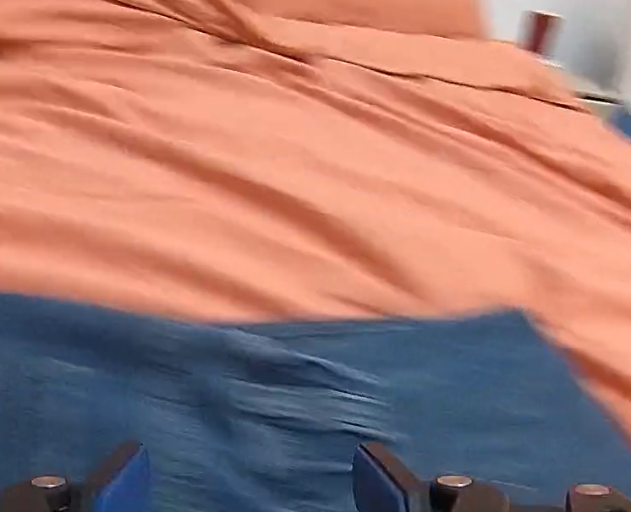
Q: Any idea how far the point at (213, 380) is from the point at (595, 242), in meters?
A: about 0.41 meters
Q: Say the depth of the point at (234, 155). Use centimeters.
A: about 52 centimeters
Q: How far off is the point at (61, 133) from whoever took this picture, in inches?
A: about 20 inches
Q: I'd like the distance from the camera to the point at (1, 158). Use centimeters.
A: about 45 centimeters
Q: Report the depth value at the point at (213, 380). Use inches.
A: about 12 inches
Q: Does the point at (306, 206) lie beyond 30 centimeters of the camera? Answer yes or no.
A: yes
